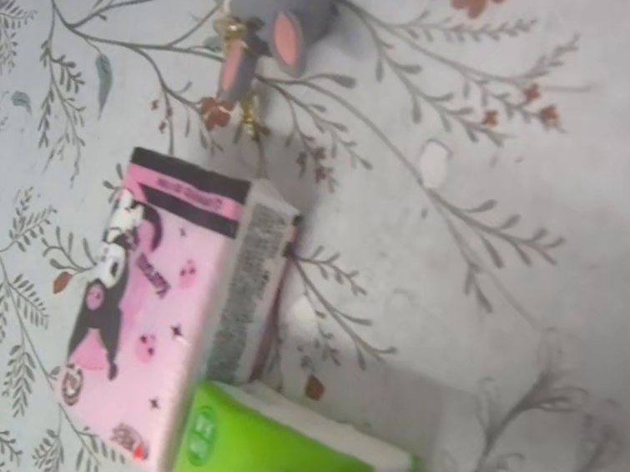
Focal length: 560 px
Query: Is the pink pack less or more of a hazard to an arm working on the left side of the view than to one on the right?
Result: More.
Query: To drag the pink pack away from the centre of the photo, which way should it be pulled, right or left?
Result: Left.
